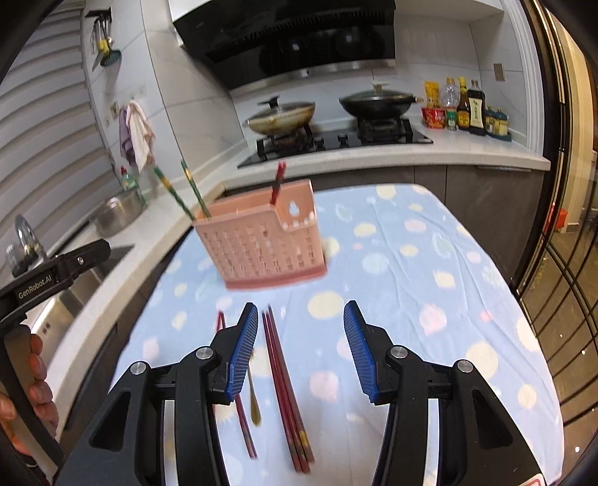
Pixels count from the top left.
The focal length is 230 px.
Query: How much distance separates the camera from the spot at pixel (153, 215)?
1: 137 cm 2: 71 cm 3: 36 cm
Result: 2
Query: Depth to the red chopsticks at (286, 392), please.
1: 24 cm 2: 50 cm
Result: 1
Query: From the camera's point of view, which is nearer: the spot at pixel (467, 102) or the spot at pixel (348, 123)?
1: the spot at pixel (467, 102) 2: the spot at pixel (348, 123)
Result: 1
Query: Estimate the distance between the camera and the spot at pixel (155, 282).
1: 22 cm 2: 15 cm 3: 34 cm 4: 50 cm
Result: 4
Query: Which one is more in the foreground, the spot at pixel (385, 243) or the spot at pixel (380, 111)?
1: the spot at pixel (380, 111) 2: the spot at pixel (385, 243)
Result: 2
Query: Distance of the spot at pixel (193, 97) from camera < 40 cm?
1: Yes 2: No
Result: 2
